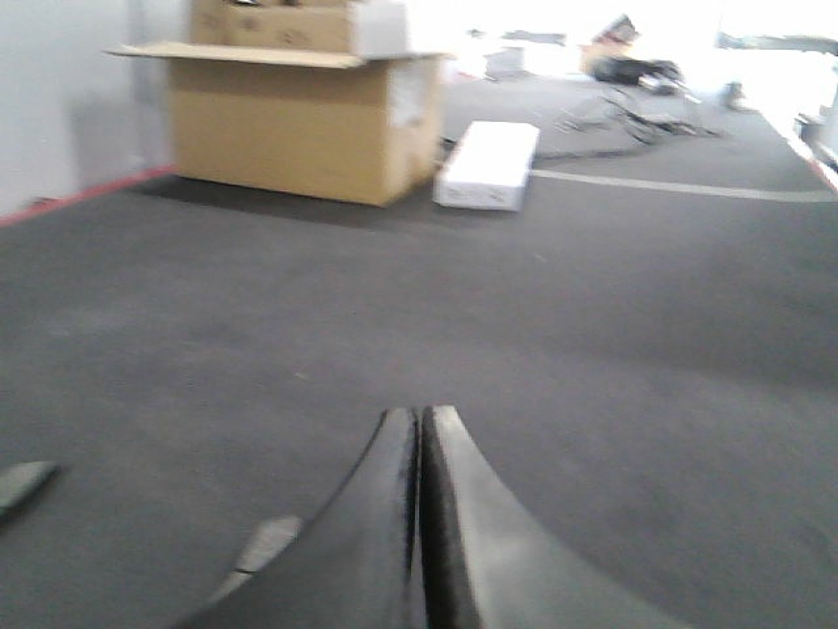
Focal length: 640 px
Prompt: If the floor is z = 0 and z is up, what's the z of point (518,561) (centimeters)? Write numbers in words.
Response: twenty-seven centimetres

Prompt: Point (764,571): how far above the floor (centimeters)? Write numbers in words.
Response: zero centimetres

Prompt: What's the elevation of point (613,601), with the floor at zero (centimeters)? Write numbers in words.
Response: twenty-seven centimetres

